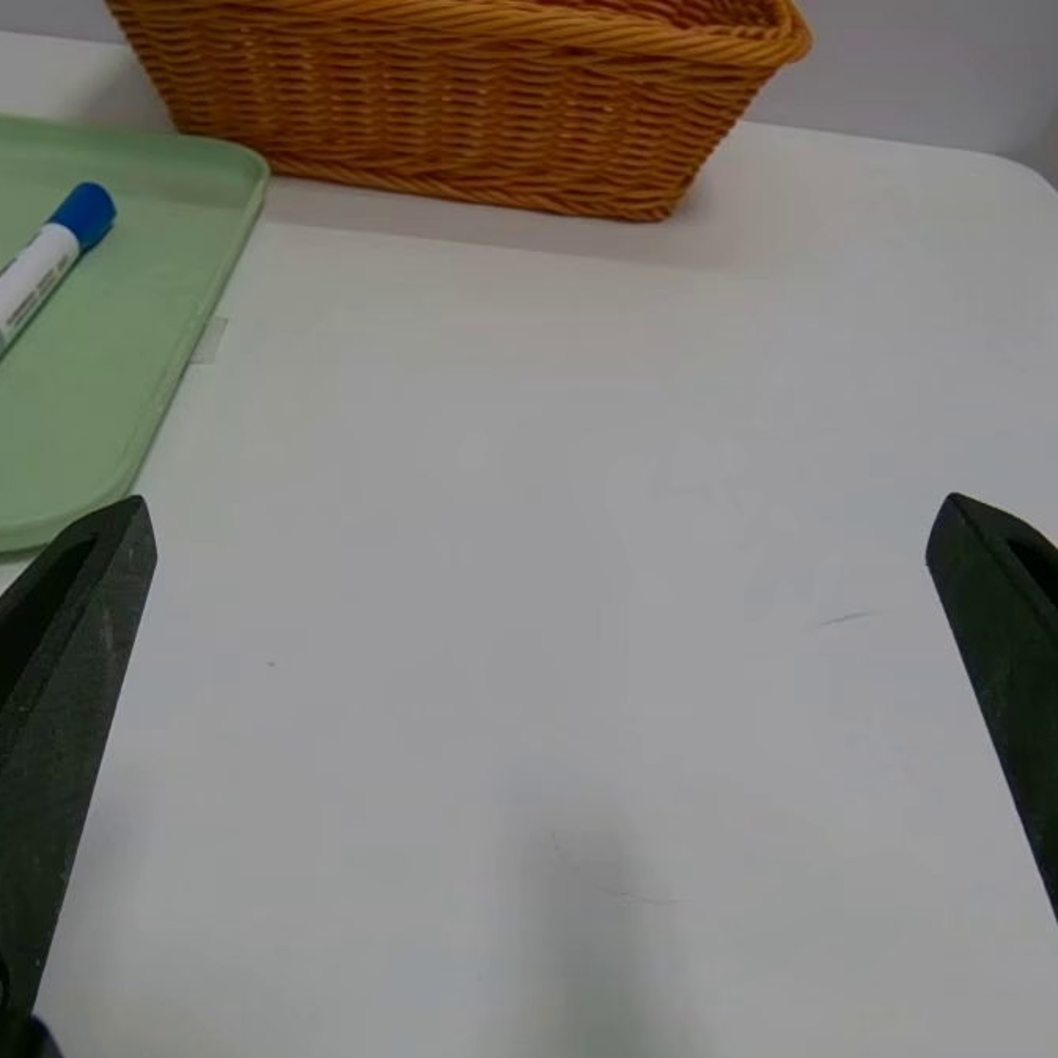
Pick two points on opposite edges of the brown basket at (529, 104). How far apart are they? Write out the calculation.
Actual size ≈ 24.1 cm
Opposite edges: (170, 110), (742, 110)
Apparent size = 742 - 170 = 572 px
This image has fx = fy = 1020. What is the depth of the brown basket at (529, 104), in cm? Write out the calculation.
Depth = focal length · actual size / apparent size = 1020 · 24.1 / 572 = 43.0 cm
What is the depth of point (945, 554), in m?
0.117
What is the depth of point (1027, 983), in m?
0.202
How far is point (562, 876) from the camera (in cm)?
21.0
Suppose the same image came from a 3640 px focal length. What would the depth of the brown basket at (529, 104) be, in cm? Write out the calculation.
Depth = focal length · actual size / apparent size = 3640 · 24.1 / 572 = 153.4 cm
